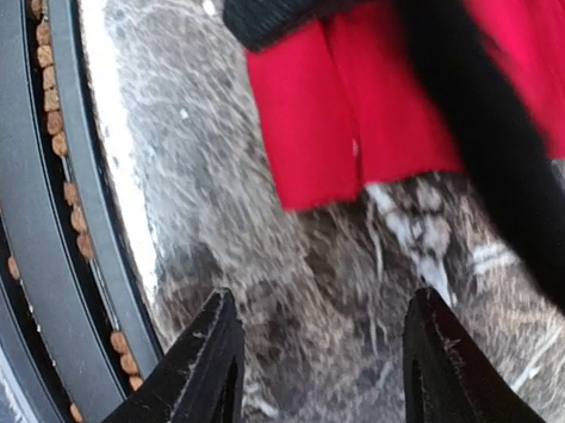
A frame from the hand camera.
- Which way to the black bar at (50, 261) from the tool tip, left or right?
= left
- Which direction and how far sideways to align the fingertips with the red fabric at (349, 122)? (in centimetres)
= right 0.6
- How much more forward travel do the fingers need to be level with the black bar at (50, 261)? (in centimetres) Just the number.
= 2.1
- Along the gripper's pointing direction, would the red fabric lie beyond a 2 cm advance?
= yes
